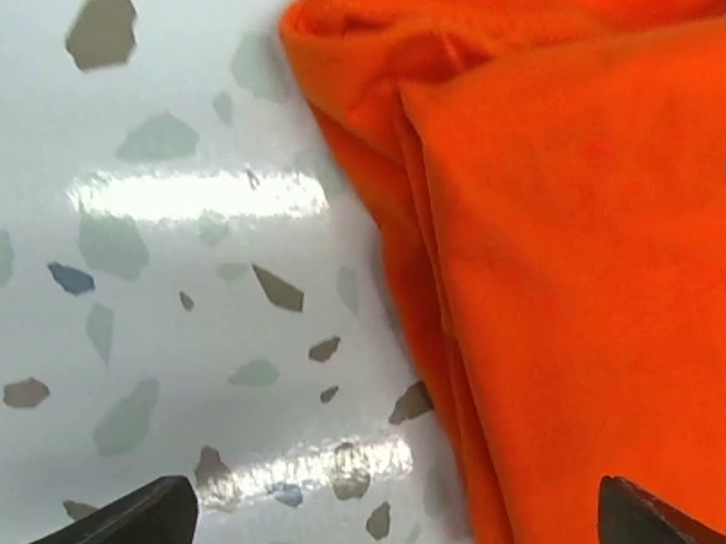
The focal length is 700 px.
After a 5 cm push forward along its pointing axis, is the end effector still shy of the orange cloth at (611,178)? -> yes
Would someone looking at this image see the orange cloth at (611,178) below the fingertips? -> No.
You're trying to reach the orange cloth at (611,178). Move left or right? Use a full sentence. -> From the hand's current position, the orange cloth at (611,178) is to the right.
